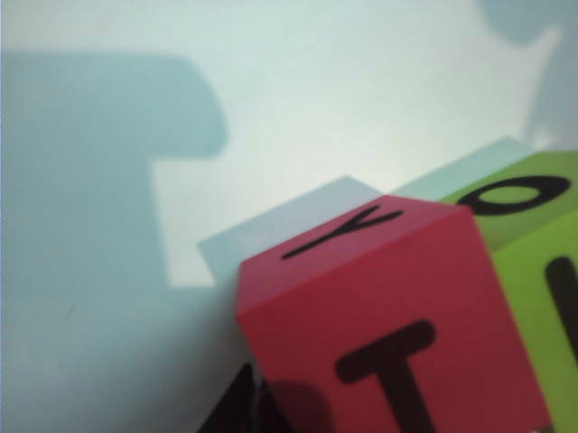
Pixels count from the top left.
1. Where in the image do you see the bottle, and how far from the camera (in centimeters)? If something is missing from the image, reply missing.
missing
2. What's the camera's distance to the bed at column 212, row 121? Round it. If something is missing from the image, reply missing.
missing
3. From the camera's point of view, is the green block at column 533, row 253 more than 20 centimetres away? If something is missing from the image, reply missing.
No.
